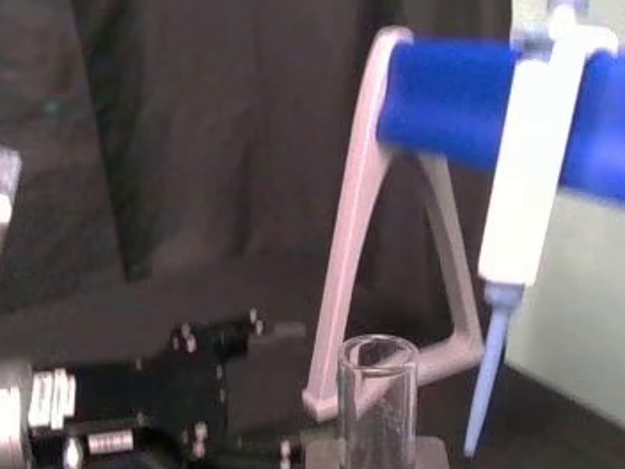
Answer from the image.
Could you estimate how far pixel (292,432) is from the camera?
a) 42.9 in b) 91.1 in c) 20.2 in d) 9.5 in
c
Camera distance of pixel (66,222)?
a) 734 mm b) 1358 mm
a
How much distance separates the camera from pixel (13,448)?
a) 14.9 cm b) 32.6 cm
b
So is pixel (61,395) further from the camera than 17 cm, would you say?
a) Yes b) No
a
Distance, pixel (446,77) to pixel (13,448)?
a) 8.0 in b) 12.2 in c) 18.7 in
b
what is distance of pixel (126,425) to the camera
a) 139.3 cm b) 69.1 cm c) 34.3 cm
c
